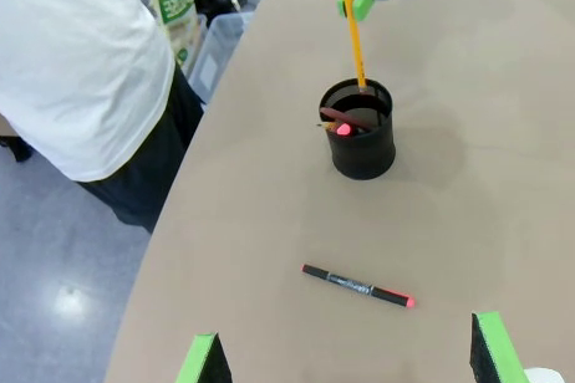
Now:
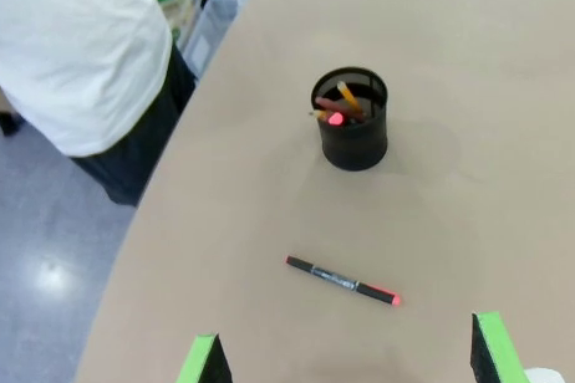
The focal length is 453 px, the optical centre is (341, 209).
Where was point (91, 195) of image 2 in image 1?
[106, 218]
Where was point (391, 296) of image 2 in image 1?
[405, 299]
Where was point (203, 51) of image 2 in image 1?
[211, 70]
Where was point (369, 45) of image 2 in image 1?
[372, 57]
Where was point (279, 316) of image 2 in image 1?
[297, 323]
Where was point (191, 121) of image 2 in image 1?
[203, 138]
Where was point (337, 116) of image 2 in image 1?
[345, 126]
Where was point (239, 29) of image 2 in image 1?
[246, 47]
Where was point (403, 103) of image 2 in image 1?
[409, 111]
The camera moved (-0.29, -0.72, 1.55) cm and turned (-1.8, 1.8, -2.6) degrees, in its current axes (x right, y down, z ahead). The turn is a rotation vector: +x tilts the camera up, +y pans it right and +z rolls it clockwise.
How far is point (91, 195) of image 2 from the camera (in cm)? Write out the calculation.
Match in image 1: (106, 218)
Lens distortion: too large to triangulate
Depth by eye ≈ 168.7 cm
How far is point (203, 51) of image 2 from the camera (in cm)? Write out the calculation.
Match in image 1: (211, 70)
Lens distortion: too large to triangulate
Depth by eye ≈ 181.7 cm
